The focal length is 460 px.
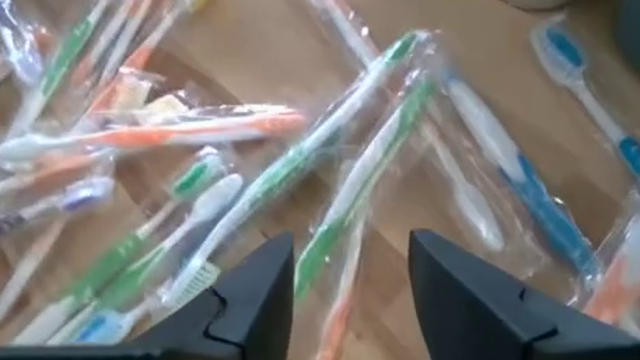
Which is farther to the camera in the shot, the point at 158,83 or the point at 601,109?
the point at 158,83

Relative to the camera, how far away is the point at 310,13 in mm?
269

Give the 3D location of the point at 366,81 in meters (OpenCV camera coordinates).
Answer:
(0.023, -0.049, 0.226)

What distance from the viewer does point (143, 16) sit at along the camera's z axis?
0.300 metres

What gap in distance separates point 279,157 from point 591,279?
15.2 centimetres

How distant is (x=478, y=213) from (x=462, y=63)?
0.269 ft

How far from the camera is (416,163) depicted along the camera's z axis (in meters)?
0.216

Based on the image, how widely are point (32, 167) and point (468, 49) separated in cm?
26.0

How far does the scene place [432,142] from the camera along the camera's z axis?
8.40 inches

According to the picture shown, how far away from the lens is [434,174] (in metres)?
0.214

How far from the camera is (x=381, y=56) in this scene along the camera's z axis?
23.0 centimetres

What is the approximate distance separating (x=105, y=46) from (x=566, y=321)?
316mm

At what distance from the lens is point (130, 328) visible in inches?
9.51

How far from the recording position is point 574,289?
190mm

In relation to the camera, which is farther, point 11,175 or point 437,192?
point 11,175

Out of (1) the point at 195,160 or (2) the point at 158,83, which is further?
(2) the point at 158,83

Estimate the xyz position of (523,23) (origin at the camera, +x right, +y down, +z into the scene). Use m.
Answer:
(0.104, -0.081, 0.231)

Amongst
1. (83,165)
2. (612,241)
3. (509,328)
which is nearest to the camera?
(509,328)

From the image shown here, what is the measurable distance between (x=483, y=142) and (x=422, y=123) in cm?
3.0

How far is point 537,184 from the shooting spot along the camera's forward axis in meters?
0.202

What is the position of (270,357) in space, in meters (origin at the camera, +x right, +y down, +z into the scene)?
(-0.008, 0.030, 0.077)

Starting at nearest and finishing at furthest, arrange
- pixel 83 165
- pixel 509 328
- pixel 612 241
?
1. pixel 509 328
2. pixel 612 241
3. pixel 83 165

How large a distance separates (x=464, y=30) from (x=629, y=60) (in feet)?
0.254
